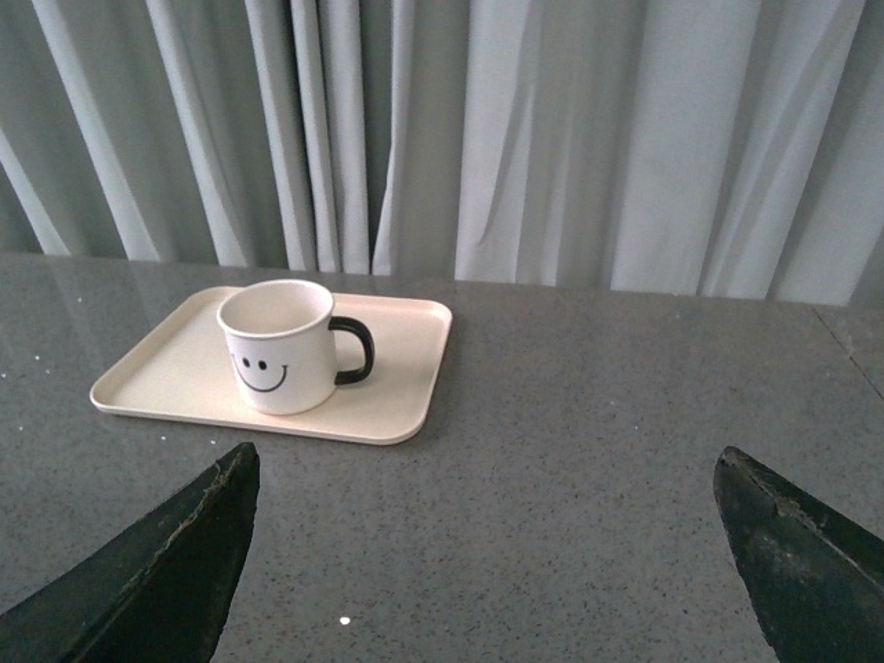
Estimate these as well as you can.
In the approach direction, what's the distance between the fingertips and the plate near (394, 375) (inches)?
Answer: roughly 14.3 inches
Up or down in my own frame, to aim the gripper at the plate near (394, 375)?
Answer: down
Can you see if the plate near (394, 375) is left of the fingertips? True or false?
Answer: true
